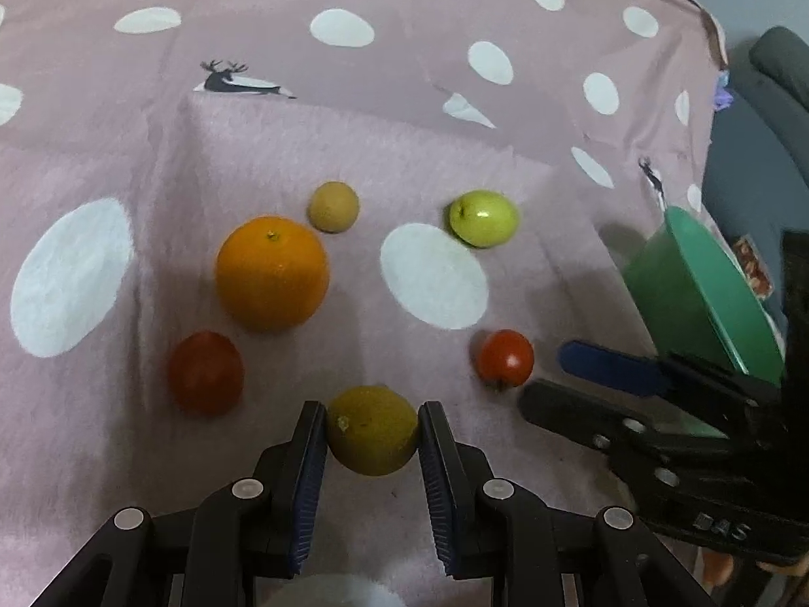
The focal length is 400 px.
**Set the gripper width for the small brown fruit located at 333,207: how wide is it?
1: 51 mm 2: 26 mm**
2: 26 mm

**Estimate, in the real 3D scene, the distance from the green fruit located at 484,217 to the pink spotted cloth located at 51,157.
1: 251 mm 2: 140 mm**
1: 251 mm

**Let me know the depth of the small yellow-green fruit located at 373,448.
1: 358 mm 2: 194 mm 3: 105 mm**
3: 105 mm

